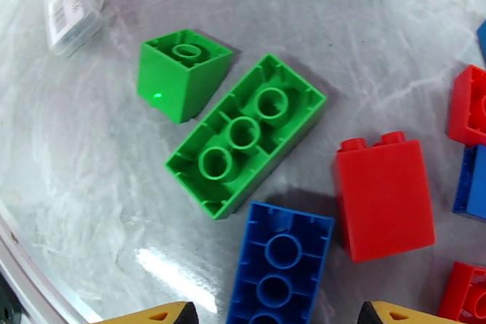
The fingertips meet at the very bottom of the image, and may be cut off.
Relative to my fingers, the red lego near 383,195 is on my right.
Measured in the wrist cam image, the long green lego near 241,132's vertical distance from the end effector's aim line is 3.8 cm up.
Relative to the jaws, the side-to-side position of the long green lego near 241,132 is 1.5 cm left.
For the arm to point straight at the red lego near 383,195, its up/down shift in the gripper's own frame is 2.9 cm up.
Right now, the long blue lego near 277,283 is 2.5 cm from the gripper tips.
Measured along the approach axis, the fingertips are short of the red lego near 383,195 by 2.8 cm.
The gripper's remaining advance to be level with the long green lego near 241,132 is 6.0 cm.
